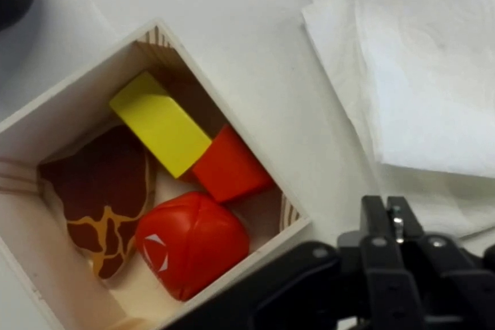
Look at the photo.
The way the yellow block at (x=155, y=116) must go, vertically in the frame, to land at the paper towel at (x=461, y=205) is down.
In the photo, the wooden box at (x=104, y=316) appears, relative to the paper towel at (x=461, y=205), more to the left.
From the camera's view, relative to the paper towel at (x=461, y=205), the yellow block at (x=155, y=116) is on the left.
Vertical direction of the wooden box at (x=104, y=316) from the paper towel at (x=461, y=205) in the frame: down
